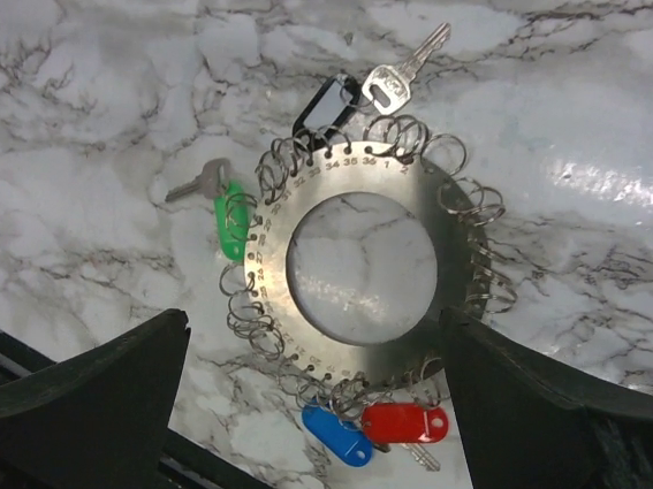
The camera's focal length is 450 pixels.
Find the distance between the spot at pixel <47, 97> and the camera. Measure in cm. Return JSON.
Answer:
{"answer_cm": 32.6}
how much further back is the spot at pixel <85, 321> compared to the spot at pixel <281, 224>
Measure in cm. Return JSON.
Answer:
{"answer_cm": 6.5}
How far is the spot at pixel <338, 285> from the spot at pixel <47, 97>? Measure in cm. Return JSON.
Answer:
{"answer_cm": 25.3}
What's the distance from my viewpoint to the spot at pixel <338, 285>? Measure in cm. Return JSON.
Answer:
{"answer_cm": 26.1}
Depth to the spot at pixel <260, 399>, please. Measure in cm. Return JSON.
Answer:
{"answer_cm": 28.5}
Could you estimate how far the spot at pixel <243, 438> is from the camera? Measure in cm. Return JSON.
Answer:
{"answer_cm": 29.2}
